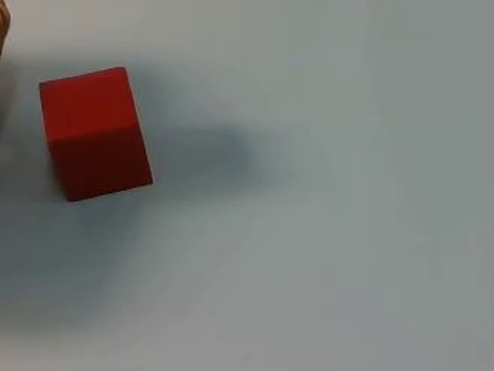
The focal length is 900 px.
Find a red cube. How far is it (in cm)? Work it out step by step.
Position in the image: (90, 118)
Opposite edges: (80, 76), (107, 192)
Span in pixels = √((107 - 80)² + (192 - 76)²) = 119 px
Physical span ≈ 6.6 cm
Depth = focal length × physical span / span in pixels = 900 × 6.6 / 119 = 49.9 cm
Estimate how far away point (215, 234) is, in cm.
48.8
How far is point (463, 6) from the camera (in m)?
0.61
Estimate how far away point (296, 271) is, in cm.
46.8
